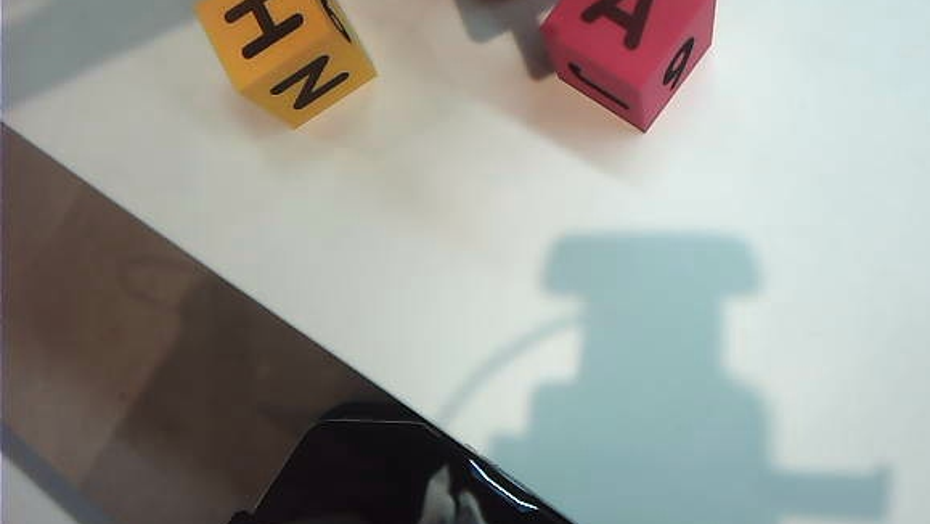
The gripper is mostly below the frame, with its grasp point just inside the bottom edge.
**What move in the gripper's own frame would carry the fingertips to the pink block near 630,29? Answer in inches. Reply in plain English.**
To get to the pink block near 630,29: 1.8 inches right, 0.0 inches up and 8.8 inches forward.

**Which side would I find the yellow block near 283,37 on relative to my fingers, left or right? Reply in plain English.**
It's left for the yellow block near 283,37.

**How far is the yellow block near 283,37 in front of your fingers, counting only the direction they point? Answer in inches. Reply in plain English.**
9.8 inches more.

